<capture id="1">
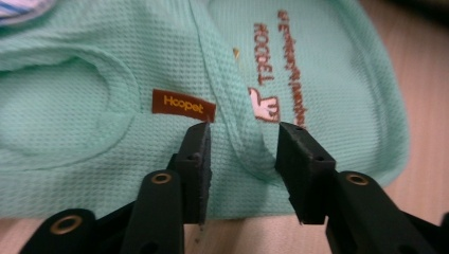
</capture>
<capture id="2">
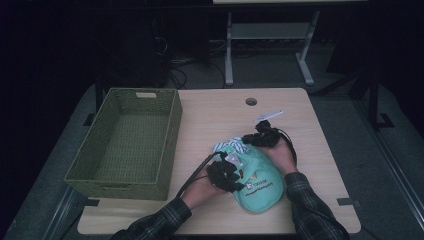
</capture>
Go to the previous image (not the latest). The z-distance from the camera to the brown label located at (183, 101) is 100 mm.
